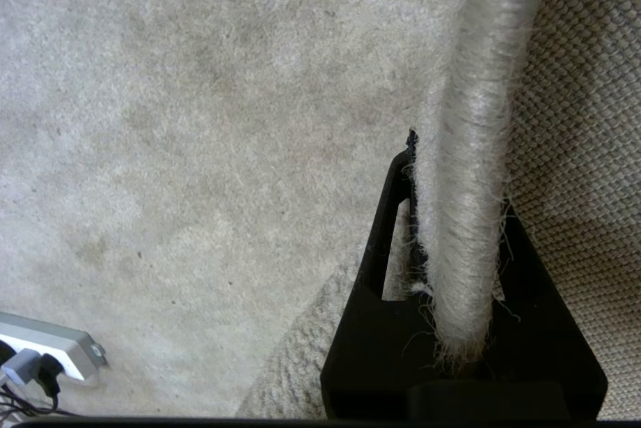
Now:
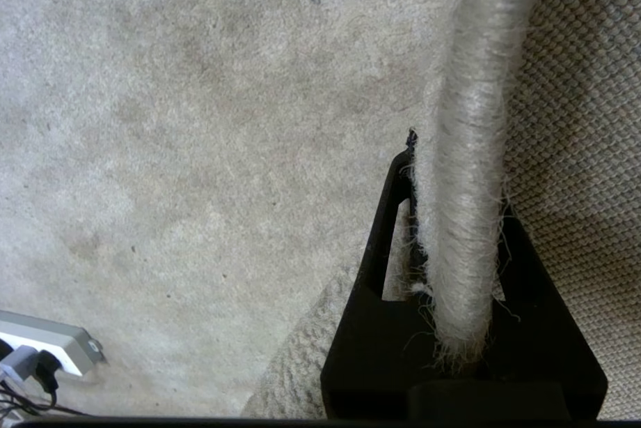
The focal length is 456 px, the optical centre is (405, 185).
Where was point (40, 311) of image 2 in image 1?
[44, 315]
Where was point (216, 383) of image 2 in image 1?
[218, 389]
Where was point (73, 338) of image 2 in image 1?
[76, 342]
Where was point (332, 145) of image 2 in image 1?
[342, 156]
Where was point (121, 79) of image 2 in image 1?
[133, 86]
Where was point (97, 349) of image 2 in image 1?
[100, 354]
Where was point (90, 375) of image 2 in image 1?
[92, 379]
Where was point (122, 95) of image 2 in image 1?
[134, 102]
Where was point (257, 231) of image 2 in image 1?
[265, 239]
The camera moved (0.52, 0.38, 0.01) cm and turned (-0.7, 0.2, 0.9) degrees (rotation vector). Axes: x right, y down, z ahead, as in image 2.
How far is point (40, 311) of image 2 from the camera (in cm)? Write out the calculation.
Same point in image 1: (44, 315)
Lens distortion: too large to triangulate
Depth ≈ 54.4 cm
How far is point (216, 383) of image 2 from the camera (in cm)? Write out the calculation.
Same point in image 1: (218, 389)
Lens distortion: small
Corrected for the turn = (218, 389) rotated by (0.7, -0.2, -0.9) degrees = (220, 386)
Shift in x = 220 − 216 = 4 px, too small to triangulate
Depth ≈ 50.0 cm
